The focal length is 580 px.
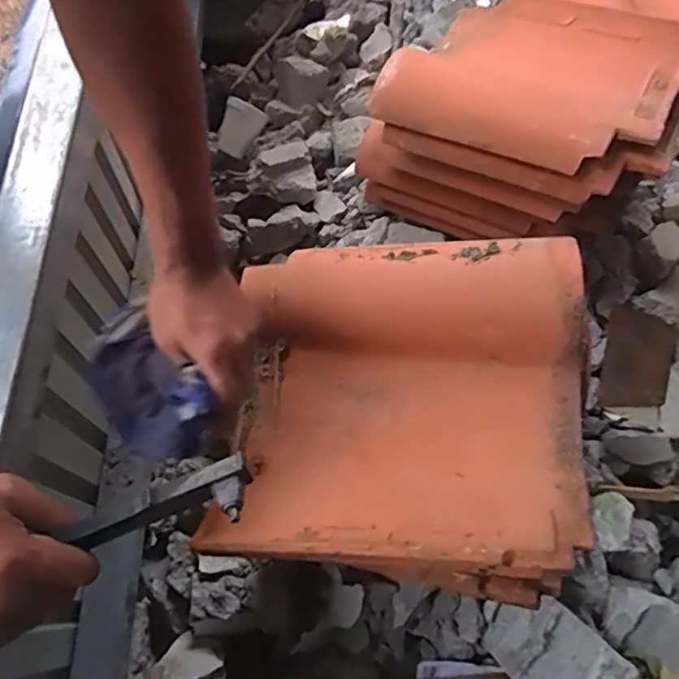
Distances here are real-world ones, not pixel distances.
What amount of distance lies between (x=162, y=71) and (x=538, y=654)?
0.70m

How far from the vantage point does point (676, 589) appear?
768mm

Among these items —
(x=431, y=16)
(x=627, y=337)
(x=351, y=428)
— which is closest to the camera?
(x=351, y=428)

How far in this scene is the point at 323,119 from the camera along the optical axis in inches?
42.21

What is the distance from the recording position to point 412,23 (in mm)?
1150

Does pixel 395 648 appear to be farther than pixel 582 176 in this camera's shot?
Yes

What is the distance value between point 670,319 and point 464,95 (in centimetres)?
44.1

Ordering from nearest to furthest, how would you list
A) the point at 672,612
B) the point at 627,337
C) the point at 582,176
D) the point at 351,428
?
the point at 351,428
the point at 582,176
the point at 672,612
the point at 627,337

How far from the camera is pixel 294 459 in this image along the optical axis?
54.9 cm

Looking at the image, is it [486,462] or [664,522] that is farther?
[664,522]

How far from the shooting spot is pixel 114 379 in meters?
0.48

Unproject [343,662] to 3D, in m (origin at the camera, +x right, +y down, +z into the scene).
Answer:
(0.004, 0.390, 0.706)

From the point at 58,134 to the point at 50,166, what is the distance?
35mm

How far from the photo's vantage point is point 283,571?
28.89 inches

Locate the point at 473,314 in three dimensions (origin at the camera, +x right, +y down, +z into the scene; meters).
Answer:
(0.126, -0.023, 0.549)

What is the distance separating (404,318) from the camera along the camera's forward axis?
0.57 meters

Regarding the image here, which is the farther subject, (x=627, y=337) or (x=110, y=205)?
(x=627, y=337)

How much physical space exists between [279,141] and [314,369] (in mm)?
575

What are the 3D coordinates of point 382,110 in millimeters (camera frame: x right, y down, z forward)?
(52, -280, 713)

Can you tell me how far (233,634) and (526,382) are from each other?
518 millimetres

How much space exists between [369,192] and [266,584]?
22.28 inches

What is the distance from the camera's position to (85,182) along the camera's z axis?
2.281ft

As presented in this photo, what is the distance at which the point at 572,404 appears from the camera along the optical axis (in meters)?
0.52
